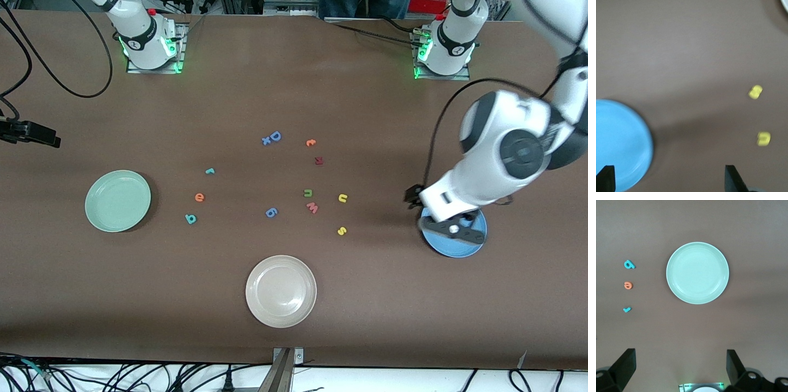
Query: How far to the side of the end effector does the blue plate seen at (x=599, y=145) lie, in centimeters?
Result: left: 16.0 cm
